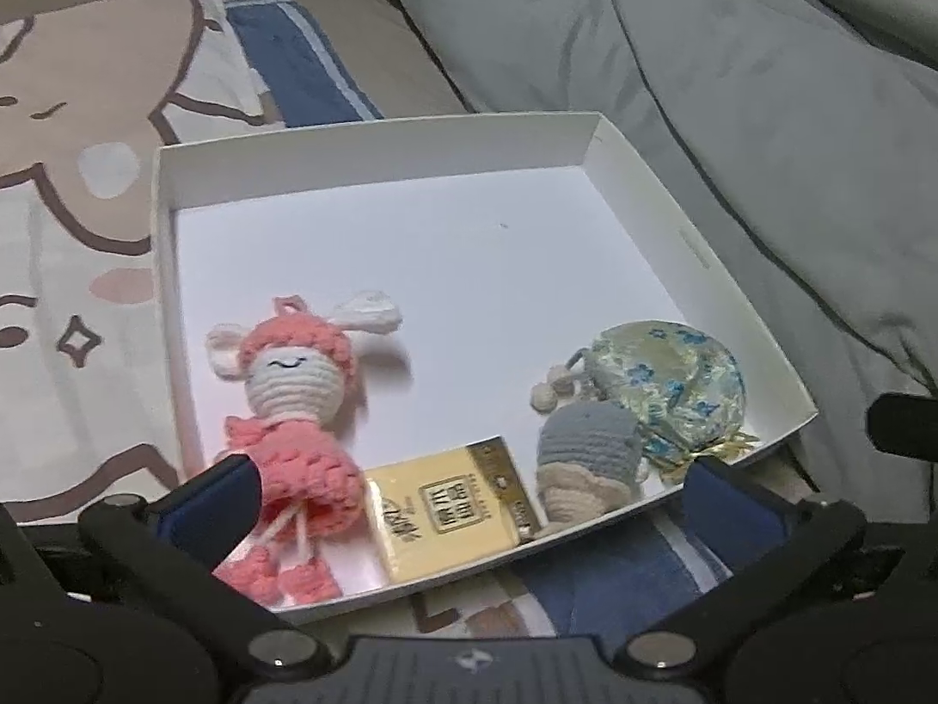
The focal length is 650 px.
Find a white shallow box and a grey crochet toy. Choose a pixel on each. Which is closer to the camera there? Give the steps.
White shallow box: at (514, 237), depth ≈ 41.8 cm
Grey crochet toy: at (591, 442), depth ≈ 28.0 cm
Compare the depths: 28.0 < 41.8
Closer to the camera: grey crochet toy
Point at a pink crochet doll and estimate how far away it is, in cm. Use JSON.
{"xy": [294, 365], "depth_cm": 26.7}
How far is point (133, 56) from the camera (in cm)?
45.6
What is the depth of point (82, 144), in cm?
39.0
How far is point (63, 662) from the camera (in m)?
0.050
